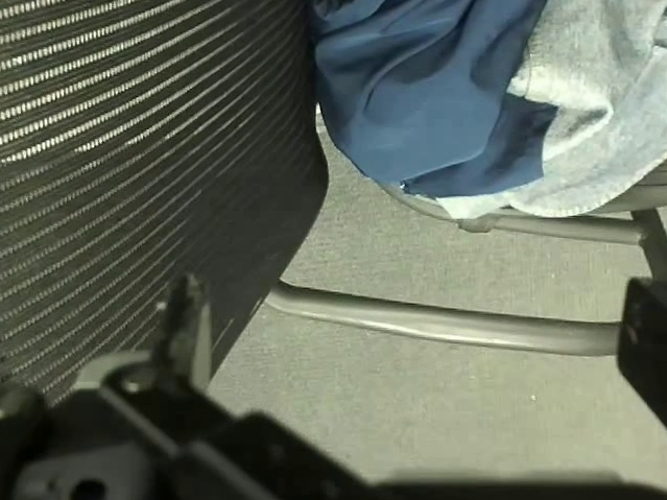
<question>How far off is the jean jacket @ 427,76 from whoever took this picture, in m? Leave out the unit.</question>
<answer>0.532</answer>
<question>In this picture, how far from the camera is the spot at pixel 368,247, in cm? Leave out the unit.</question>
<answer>136.6</answer>
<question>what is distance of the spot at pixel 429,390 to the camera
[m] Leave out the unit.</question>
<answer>1.600</answer>
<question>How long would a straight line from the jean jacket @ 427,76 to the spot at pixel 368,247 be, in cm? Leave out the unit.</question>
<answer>84.2</answer>
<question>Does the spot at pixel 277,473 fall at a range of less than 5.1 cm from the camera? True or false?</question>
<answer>False</answer>
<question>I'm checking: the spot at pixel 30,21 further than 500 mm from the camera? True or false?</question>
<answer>False</answer>
